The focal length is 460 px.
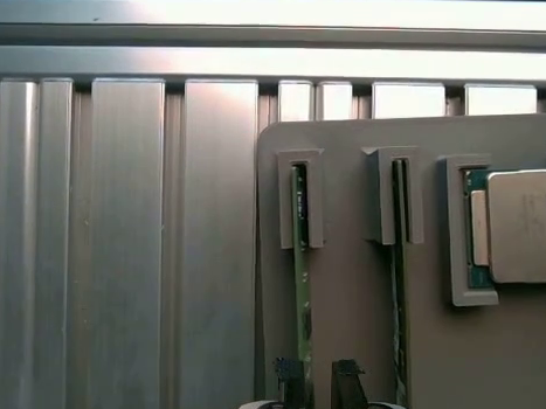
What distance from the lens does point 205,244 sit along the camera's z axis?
0.20 meters

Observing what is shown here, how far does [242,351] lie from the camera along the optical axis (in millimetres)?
194

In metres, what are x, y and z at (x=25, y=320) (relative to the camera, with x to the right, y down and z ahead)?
(-0.105, 0.049, 0.200)

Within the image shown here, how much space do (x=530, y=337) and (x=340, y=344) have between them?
0.254 ft

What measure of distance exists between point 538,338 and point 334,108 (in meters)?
0.13

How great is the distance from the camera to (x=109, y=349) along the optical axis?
19.8 centimetres

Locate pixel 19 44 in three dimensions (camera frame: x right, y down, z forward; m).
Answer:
(-0.110, -0.069, 0.202)

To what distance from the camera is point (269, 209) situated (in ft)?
0.63

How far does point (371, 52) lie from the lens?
0.641 ft

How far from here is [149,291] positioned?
197 mm

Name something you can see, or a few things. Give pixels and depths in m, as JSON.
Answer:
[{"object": "square silver CPU", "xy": [534, 226], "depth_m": 0.169}, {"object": "ram", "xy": [299, 261], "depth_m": 0.162}, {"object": "grey holder", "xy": [348, 305], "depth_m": 0.186}]

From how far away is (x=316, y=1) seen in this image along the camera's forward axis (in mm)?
196

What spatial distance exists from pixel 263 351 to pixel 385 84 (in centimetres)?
12.4

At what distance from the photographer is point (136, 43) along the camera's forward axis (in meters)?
0.20

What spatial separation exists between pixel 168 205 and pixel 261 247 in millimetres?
44
